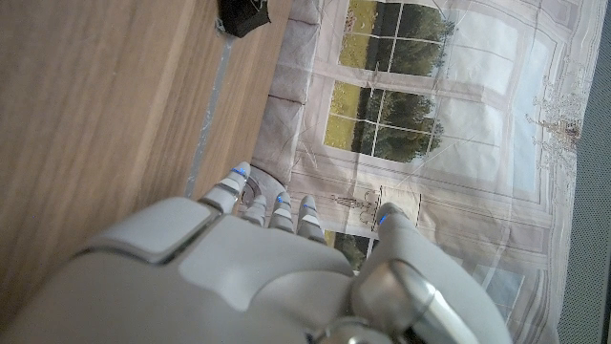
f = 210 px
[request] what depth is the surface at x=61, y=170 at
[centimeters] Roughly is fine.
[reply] around 10cm
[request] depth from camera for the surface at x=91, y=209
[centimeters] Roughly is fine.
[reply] around 12cm
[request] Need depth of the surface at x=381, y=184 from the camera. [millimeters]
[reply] around 527mm
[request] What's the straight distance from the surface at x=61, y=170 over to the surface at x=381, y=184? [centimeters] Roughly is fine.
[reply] around 52cm
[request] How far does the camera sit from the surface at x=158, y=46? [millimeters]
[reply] around 142mm
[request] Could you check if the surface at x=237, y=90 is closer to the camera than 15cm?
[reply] no
